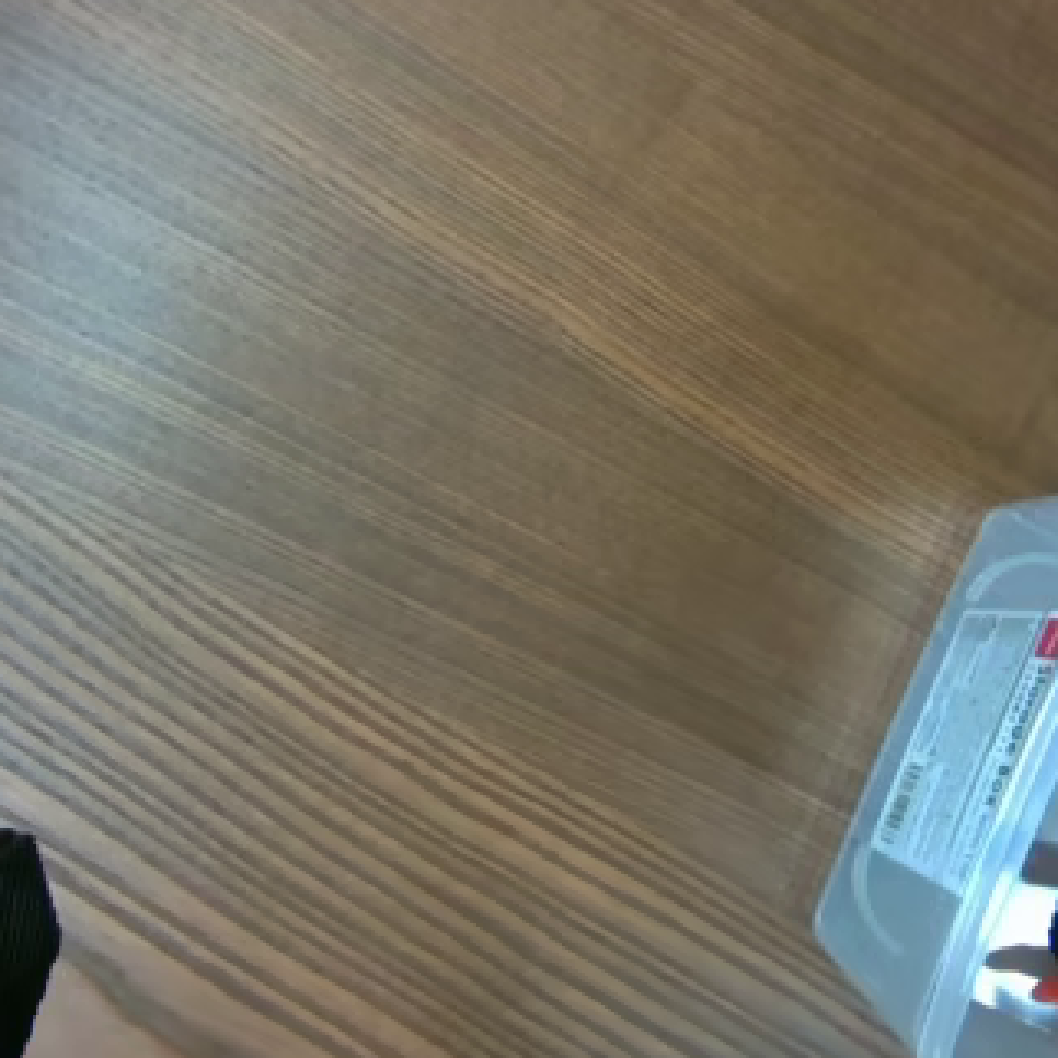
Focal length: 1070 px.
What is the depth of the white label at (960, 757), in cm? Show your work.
Real size ≈ 7.8 cm
Edges: (914, 867), (1021, 613)
Size in the image = sqrt((1021 - 914)^2 + (867 - 613)^2) = 276 px
Distance from the camera = focal length * real size / size in the image = 1070 * 7.8 / 276 = 30.2 cm
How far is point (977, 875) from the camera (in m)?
0.263
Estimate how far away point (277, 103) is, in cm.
32.9
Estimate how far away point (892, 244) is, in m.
0.363
